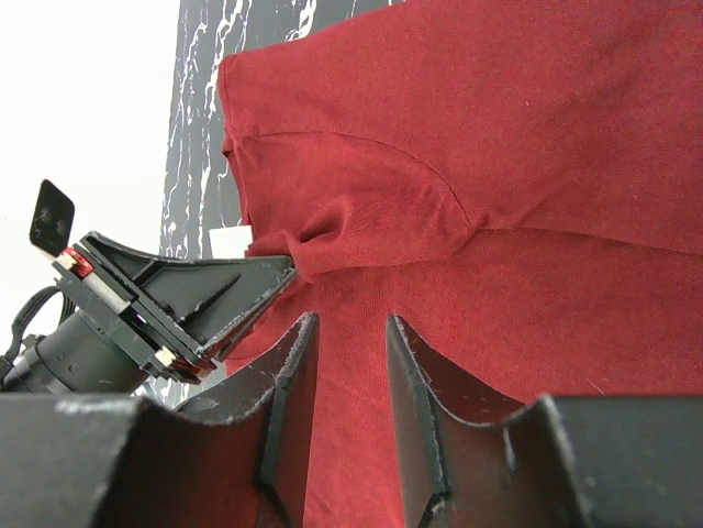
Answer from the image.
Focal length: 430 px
Q: Report the depth value at point (x=331, y=373). (Unit: centimeters)
A: 29
Q: the depth at point (x=274, y=267) in centimeters?
A: 28
Q: distance from camera to point (x=246, y=329) in centimeters?
A: 27
Q: does point (x=265, y=53) sit closer to the lens than point (x=601, y=301) does
A: No
Q: Let me know whether point (x=293, y=95) is farther from the camera than 17 cm.
A: Yes
